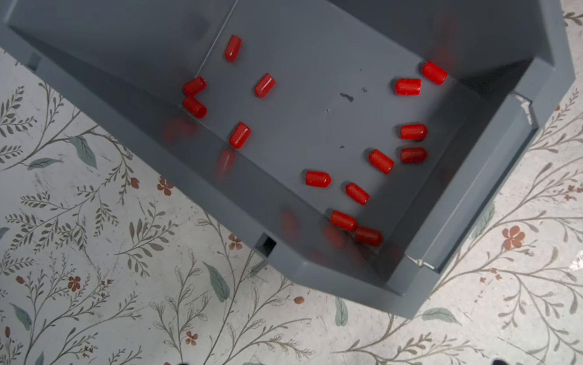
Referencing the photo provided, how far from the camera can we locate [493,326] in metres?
0.18

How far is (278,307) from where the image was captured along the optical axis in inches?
9.13

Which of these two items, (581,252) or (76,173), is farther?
(76,173)

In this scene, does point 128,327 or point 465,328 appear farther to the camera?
point 128,327

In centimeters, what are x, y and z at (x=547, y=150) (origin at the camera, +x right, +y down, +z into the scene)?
(17.4, -2.1, 17.8)

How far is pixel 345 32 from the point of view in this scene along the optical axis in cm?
23.0

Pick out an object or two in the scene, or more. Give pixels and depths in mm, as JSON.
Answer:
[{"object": "grey bin", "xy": [121, 5], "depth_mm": 197}]

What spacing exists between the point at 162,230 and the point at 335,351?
0.577ft

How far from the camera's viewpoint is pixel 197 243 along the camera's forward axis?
261mm

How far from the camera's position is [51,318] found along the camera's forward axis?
1.003ft

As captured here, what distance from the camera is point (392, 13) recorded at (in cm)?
19.0

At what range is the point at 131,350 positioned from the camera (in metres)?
0.27

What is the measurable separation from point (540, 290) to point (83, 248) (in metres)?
0.38

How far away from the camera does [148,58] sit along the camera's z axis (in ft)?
0.75

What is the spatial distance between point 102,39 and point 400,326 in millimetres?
258

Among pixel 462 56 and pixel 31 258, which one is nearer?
pixel 462 56

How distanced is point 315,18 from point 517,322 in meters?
0.26

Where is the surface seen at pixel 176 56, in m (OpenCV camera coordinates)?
(-0.082, -0.086, 0.244)
